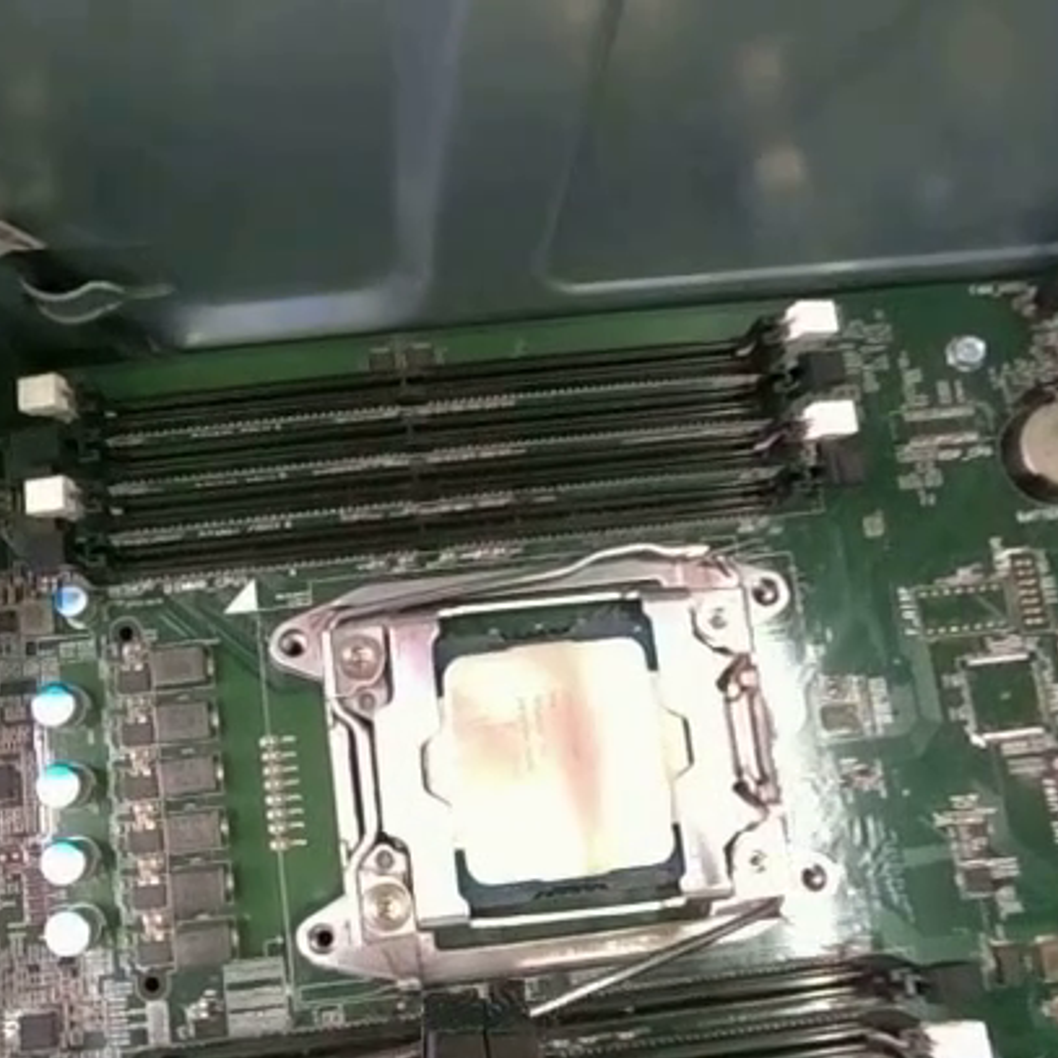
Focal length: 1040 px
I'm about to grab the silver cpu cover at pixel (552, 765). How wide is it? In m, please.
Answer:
Approximately 0.08 meters.
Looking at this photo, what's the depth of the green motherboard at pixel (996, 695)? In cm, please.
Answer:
Approximately 20 centimeters.
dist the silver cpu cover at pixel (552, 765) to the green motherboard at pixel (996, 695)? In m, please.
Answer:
Approximately 0.09 meters.
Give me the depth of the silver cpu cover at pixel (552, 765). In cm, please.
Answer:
Approximately 19 centimeters.
